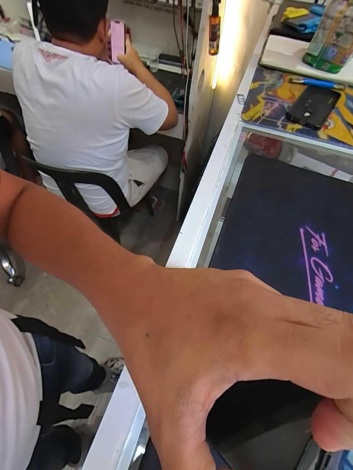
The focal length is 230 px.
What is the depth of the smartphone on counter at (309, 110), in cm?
53.0
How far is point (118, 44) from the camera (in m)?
0.968
